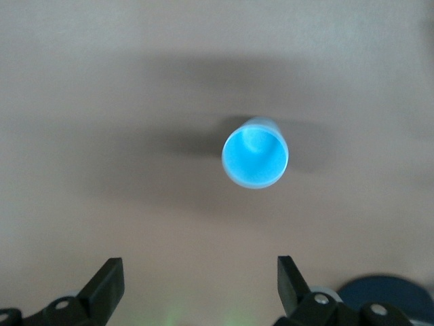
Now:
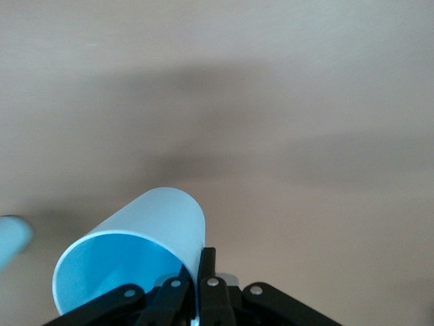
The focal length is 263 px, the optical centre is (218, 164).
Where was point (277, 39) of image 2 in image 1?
[199, 51]
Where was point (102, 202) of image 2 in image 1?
[58, 160]
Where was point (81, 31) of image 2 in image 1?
[51, 19]
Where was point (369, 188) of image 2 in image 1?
hidden
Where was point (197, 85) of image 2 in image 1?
[137, 78]
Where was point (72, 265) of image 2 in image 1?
moved
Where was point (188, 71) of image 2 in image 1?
[130, 65]
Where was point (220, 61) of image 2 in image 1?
[155, 62]
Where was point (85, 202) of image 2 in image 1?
[45, 158]
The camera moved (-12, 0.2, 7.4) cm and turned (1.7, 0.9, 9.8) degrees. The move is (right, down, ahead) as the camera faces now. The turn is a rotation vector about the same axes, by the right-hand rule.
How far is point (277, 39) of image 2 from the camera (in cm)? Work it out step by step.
Same point in image 1: (199, 51)
Lens distortion: small
Corrected for the turn = (199, 51) rotated by (-1.7, -0.9, -9.8) degrees = (177, 65)
Disparity in x = 177 - 277 = -100 px
Pixels from centre = 177 - 218 = -41 px
Depth = (focal length · move right - pixels from centre · move ahead) / disparity = (263 · (-12) - (-41) · 7.4) / (-100) = (-3156 - (-303.4)) / (-100) = -2852.6 / (-100) = 28.5 cm
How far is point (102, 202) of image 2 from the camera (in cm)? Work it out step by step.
Same point in image 1: (58, 160)
Lens distortion: small
Corrected for the turn = (58, 160) rotated by (-1.7, -0.9, -9.8) degrees = (54, 196)
Disparity in x = 54 - 102 = -48 px
Pixels from centre = 54 - 218 = -164 px
Depth = (focal length · move right - pixels from centre · move ahead) / disparity = (263 · (-12) - (-164) · 7.4) / (-48) = (-3156 - (-1213.6)) / (-48) = -1942.4 / (-48) = 40.5 cm
